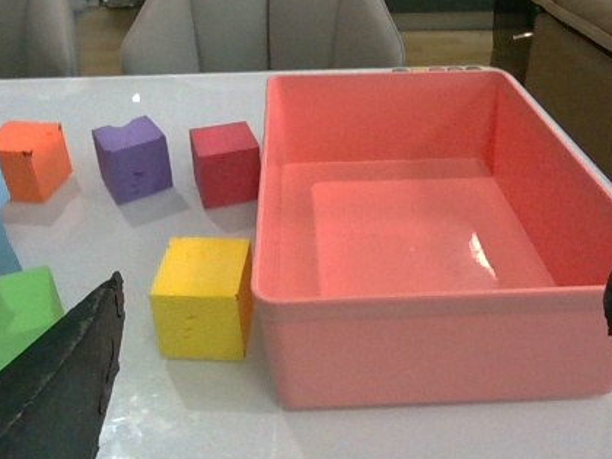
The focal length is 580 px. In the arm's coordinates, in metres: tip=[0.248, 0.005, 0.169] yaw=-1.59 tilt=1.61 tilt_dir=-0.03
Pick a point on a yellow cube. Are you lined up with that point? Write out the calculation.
Yellow cube: pixel (200, 292)
Going straight down, the gripper lands: below the picture
Offset right in the picture ≈ -0.075 m
Offset up in the picture ≈ 0.218 m
Picture right, in the arm's axes = (cos(yaw), sin(yaw)) = (cos(-1.59), sin(-1.59)) = (-0.019, -1.000)
Picture up, in the arm's axes = (-sin(yaw), cos(yaw)) = (1.000, -0.019)
Move = offset right × picture right + offset up × picture up = -0.075 × (-0.019, -1.000) + 0.218 × (1.000, -0.019) = (0.219, 0.071) m
Goal = tip + move = (0.248, 0.005) + (0.219, 0.071) = (0.467, 0.076) m
Distance to move = √(0.219² + 0.071²) = 0.230 m
Lined up (within 0.02 m)? 0.230 ≥ 0.02, so no
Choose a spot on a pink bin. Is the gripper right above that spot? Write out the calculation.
Pink bin: pixel (443, 241)
Going straight down, the gripper lands: below the picture
Offset right in the picture ≈ 0.119 m
Offset up in the picture ≈ 0.348 m
Picture right, in the arm's axes = (cos(yaw), sin(yaw)) = (cos(-1.59), sin(-1.59)) = (-0.019, -1.000)
Picture up, in the arm's axes = (-sin(yaw), cos(yaw)) = (1.000, -0.019)
Move = offset right × picture right + offset up × picture up = 0.119 × (-0.019, -1.000) + 0.348 × (1.000, -0.019) = (0.346, -0.126) m
Goal = tip + move = (0.248, 0.005) + (0.346, -0.126) = (0.594, -0.121) m
Distance to move = √(0.346² + (-0.126)²) = 0.368 m
Lined up (within 0.02 m)? 0.368 ≥ 0.02, so no
